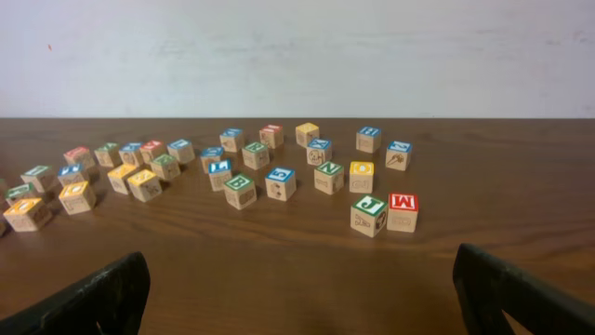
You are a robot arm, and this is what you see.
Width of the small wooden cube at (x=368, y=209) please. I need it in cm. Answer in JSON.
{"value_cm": 4.1}
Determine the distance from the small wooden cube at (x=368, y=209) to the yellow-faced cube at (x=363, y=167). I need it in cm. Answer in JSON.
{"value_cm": 8.4}
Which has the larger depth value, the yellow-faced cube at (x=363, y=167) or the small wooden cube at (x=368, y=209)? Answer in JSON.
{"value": "yellow-faced cube"}
